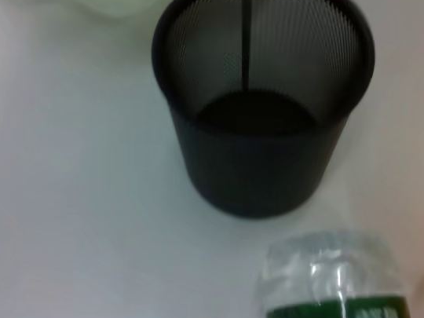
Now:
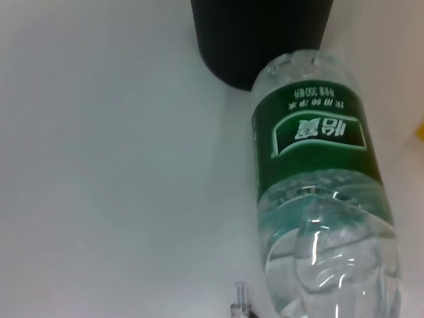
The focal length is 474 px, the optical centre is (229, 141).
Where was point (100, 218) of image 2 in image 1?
out of view
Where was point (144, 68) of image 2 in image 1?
[121, 193]
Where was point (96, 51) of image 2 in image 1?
[68, 172]
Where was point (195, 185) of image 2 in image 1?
out of view
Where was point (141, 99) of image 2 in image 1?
[116, 231]
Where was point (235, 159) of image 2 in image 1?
[223, 311]
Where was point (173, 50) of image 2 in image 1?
[155, 172]
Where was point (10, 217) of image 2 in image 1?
out of view
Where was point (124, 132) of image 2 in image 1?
[93, 274]
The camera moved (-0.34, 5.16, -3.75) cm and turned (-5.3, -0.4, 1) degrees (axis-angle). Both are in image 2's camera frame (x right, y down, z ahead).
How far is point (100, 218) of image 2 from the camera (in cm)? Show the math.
Match in image 1: out of view, so can't triangulate
Depth by eye ≈ 27.1 cm
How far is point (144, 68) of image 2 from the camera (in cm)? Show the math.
Match in image 1: (121, 193)
Lens distortion: small
Corrected for the turn = (121, 193) rotated by (5.3, 0.4, -1) degrees = (126, 151)
Disparity in y = 151 - 68 = 83 px
Pixels from centre = 151 - 141 = 10 px
Depth = (focal length · move down - pixels from centre · move ahead) / disparity = (474 · 5.16 - 10 · (-3.75)) / 83 = (2445.84 - (-37.5)) / 83 = 2483.34 / 83 = 29.9 cm
